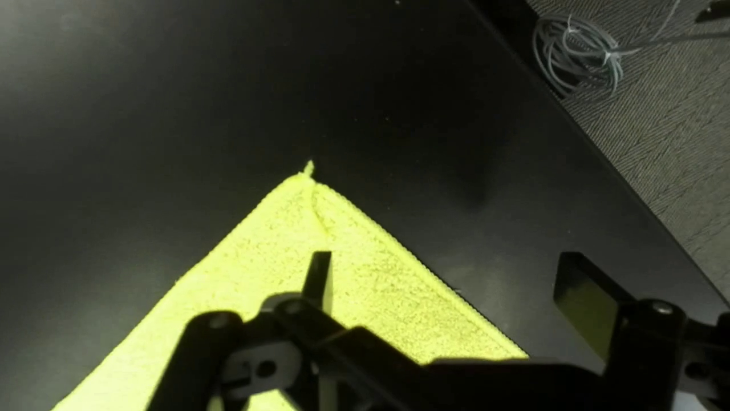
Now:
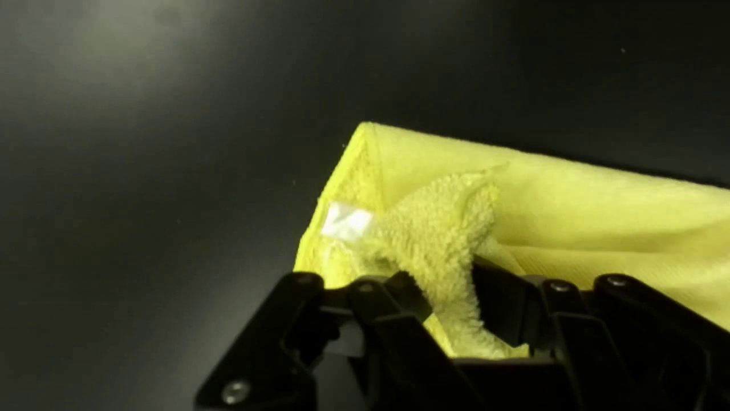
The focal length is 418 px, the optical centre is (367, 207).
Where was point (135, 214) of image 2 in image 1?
out of view
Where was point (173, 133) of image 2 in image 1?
out of view
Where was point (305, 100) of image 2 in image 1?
out of view
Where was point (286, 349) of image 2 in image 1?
on the gripper
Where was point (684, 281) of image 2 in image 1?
out of view
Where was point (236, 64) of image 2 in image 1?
out of view
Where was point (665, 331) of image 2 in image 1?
on the gripper
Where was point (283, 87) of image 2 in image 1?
out of view
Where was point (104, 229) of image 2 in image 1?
out of view
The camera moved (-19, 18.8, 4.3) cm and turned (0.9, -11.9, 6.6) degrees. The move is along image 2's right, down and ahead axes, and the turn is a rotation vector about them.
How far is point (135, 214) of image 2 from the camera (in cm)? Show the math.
Same point in image 1: out of view, so can't triangulate
Estimated depth ≈ 22.9 cm
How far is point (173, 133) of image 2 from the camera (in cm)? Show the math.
Same point in image 1: out of view, so can't triangulate
Estimated depth ≈ 21.7 cm
